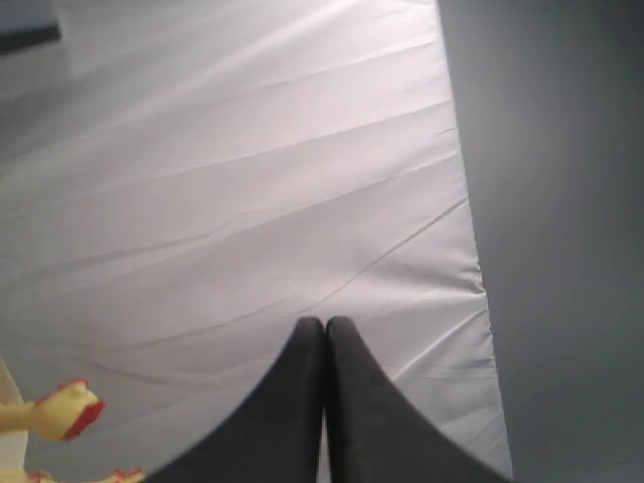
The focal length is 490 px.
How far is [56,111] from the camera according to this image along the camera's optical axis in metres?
0.827

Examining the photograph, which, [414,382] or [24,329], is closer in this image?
[24,329]

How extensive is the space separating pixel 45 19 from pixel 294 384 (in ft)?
3.104

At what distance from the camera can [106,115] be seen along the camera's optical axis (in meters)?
0.833

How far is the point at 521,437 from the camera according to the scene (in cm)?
112.2

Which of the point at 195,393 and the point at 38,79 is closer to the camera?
the point at 38,79

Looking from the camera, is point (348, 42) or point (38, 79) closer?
point (38, 79)

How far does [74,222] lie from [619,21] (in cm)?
119.7

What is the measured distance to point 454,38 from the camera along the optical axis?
100.5 centimetres

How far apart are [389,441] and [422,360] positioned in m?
1.016

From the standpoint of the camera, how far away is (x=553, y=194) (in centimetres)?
109.6

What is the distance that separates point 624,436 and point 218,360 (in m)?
1.000

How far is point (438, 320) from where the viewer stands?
1.032 m

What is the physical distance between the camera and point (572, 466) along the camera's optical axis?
1.169 metres

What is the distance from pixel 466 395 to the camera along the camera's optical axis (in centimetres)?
107.0

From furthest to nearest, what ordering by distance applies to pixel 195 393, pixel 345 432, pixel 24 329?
pixel 195 393
pixel 24 329
pixel 345 432

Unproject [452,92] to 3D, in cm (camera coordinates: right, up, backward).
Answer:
(26.5, 25.6, -100.4)

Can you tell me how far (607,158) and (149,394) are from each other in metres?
1.075

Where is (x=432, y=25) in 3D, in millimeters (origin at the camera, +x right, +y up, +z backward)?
(217, 378, -975)

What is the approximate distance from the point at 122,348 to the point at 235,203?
12.38 inches

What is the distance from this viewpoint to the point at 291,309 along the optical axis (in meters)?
0.936

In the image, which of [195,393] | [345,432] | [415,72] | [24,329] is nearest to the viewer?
[345,432]

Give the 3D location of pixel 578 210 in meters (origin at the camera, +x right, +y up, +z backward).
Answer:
(0.574, 0.018, -1.116)
